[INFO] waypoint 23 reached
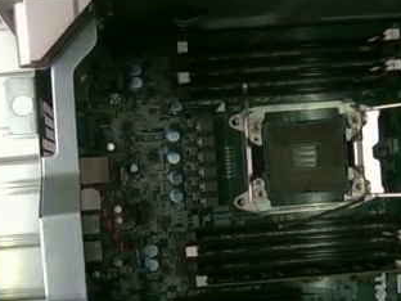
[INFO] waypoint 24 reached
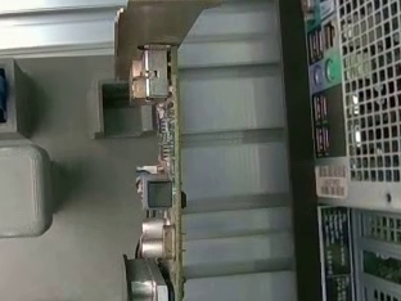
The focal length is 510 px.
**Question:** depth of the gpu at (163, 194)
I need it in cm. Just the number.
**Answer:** 15.4

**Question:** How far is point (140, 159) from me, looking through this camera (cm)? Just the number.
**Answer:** 29.9

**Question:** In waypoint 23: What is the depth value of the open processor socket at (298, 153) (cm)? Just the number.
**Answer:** 36.6

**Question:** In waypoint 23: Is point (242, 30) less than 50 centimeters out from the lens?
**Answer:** yes

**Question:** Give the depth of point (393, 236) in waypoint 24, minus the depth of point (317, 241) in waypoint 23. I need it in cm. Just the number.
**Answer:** -9.7

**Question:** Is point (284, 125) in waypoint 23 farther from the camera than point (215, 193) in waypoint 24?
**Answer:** yes

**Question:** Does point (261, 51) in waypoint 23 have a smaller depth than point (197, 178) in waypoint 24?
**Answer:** no

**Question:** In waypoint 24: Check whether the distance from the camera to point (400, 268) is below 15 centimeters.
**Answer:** no

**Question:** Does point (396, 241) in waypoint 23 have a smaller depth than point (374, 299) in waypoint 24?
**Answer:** no

